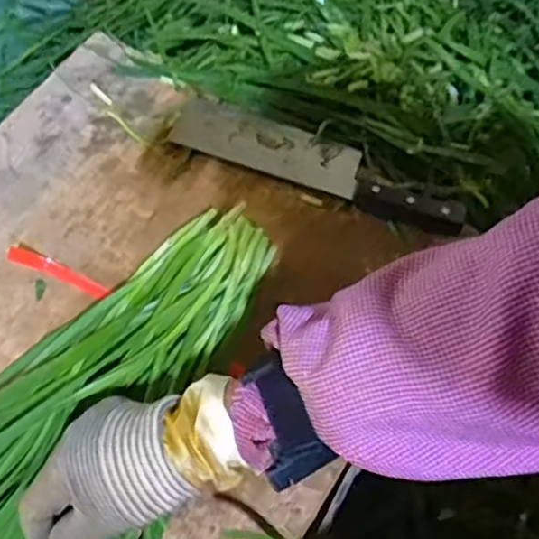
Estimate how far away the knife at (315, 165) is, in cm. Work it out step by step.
Edge pixels: (178, 115), (465, 220)
True size across the line of sight ≈ 28.1 cm
Size in the image = √((465 - 178)² + (220 - 115)²) = 306 px
Focal length ≈ 670 px
Depth = focal length × true size / size in the image = 670 × 28.1 / 306 = 61.5 cm
